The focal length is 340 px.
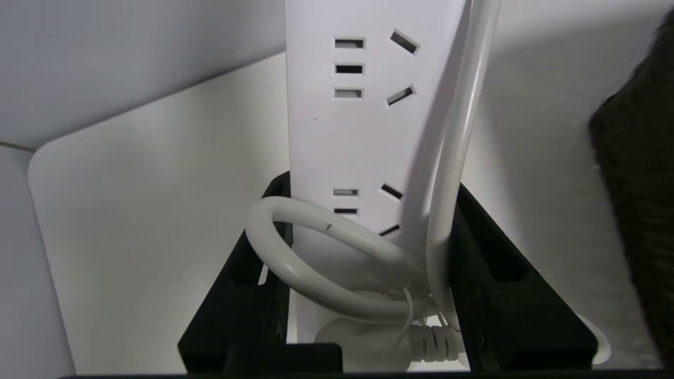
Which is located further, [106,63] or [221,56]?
[221,56]

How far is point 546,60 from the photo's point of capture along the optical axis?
0.289m

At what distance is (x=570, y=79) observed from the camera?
0.285 metres

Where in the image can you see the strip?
(363,121)

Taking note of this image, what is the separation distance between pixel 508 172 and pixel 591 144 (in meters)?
0.070

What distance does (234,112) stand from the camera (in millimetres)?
307

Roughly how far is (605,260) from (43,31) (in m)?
0.430

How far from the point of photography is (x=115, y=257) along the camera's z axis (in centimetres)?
29.9

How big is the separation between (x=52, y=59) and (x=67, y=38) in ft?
0.078

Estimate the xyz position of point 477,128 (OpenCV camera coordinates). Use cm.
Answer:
(12.2, -5.0, 28.7)

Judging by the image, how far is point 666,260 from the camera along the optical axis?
212 millimetres

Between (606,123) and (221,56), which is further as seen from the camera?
(221,56)

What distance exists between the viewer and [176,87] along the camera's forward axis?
0.312 meters

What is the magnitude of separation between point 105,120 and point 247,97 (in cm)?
13.9

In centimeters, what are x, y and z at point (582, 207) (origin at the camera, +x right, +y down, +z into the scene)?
(20.0, 1.6, 27.0)

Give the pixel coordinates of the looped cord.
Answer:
(315, 263)

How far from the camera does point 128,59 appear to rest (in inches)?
10.36

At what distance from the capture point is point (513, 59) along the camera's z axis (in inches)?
11.48
